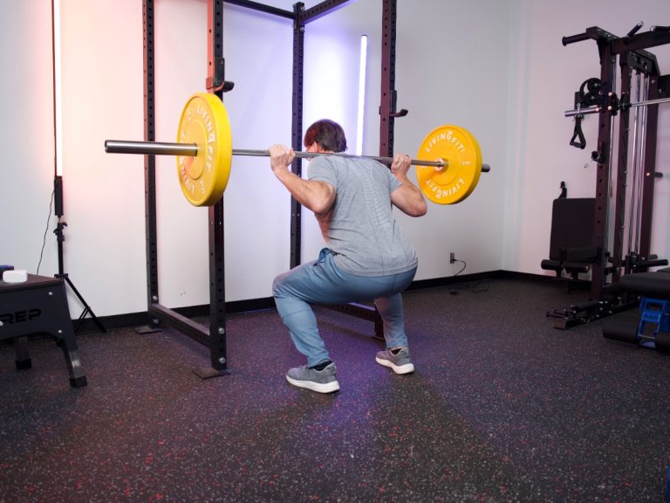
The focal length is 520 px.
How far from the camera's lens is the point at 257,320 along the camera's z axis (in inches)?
122

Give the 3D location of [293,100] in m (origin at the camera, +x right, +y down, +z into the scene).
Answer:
(-0.26, -0.95, 3.28)

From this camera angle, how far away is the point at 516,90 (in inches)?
193

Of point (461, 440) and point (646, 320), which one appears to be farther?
point (646, 320)

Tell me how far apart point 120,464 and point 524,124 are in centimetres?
453

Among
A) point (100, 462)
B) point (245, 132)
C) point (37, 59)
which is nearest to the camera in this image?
point (100, 462)

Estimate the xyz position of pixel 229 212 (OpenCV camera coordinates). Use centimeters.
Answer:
(-64, -24, 319)

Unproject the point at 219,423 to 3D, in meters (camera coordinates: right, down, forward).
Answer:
(-0.37, 0.55, 1.68)

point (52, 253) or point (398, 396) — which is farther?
point (52, 253)

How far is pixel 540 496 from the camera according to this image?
1.27 meters

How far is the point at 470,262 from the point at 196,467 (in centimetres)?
372

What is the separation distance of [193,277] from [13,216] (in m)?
0.97

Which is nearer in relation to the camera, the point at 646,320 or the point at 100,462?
the point at 100,462

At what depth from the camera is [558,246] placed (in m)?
4.16

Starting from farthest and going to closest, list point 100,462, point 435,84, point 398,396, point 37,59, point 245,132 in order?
point 435,84 → point 245,132 → point 37,59 → point 398,396 → point 100,462

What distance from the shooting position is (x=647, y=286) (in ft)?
8.25

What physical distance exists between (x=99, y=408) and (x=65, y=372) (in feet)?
1.55

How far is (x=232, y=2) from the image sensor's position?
3.06 m

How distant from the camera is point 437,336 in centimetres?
282

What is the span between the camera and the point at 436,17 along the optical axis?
4.26m

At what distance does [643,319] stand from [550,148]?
2.45 m

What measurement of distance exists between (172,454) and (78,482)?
0.80ft

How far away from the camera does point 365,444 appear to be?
5.03 ft
